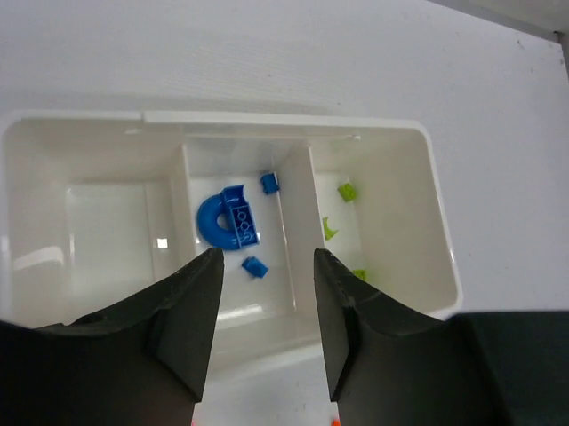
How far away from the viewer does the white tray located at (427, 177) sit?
Looks like 25.8 cm.
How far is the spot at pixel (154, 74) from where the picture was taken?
It's about 28.2 cm away.
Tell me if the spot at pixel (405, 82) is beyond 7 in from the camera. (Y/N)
Y
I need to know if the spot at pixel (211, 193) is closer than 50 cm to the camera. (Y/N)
Y
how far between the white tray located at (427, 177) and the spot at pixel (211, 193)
About 16.6 cm, straight-line.
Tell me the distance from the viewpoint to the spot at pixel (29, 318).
Estimated at 16.2 cm.
